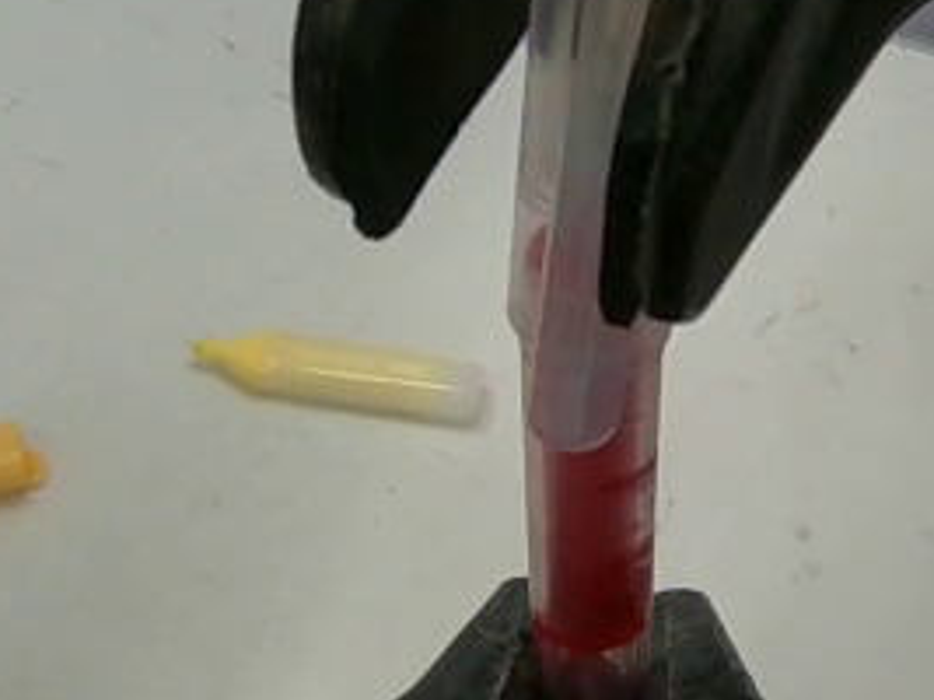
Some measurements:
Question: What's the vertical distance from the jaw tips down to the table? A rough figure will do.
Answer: Roughly 26 cm

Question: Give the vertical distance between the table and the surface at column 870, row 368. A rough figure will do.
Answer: Roughly 0 cm

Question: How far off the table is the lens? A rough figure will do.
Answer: Roughly 38 cm

